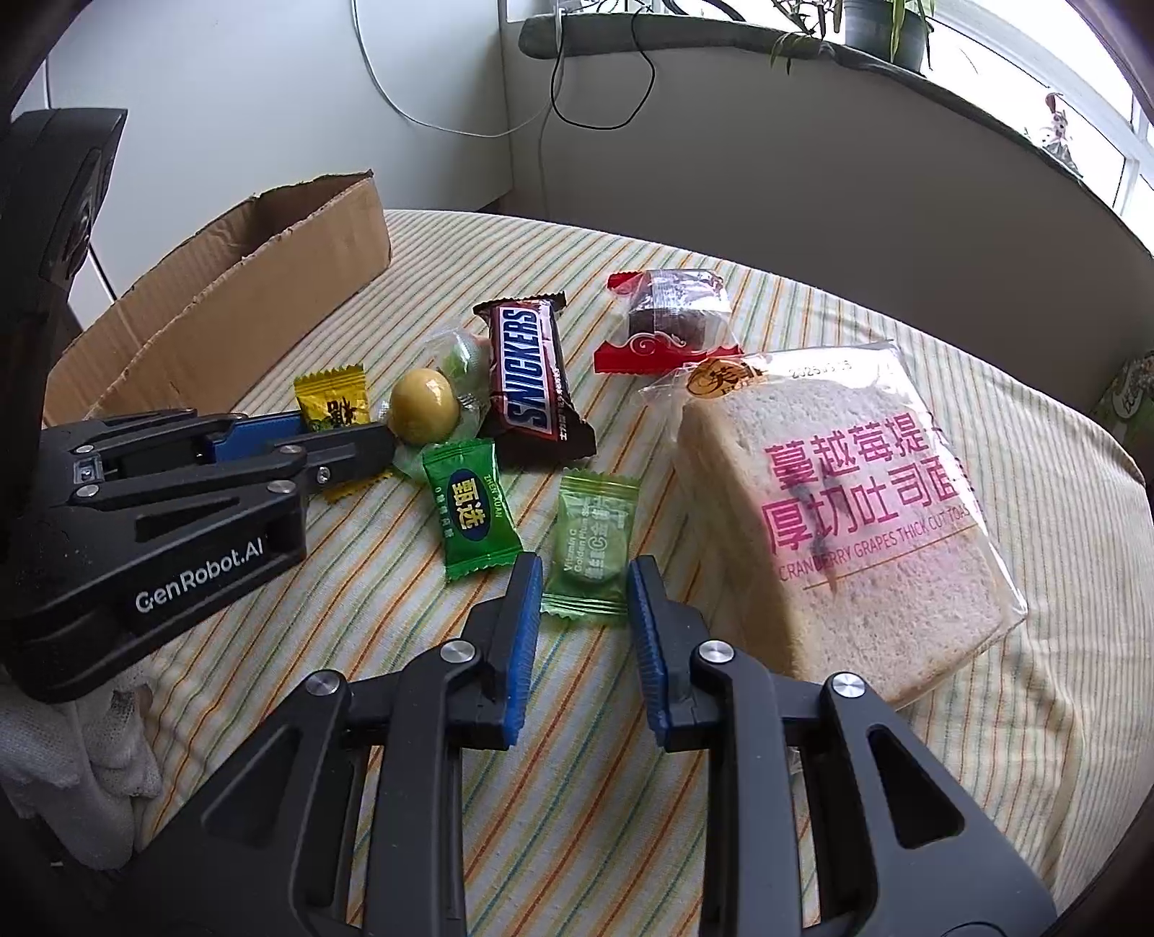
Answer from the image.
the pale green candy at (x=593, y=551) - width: 22 millimeters
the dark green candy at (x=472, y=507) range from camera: 132 millimeters
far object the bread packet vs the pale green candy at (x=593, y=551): The pale green candy
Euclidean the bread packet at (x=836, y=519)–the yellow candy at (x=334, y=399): 154 millimeters
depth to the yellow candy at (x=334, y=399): 133 millimeters
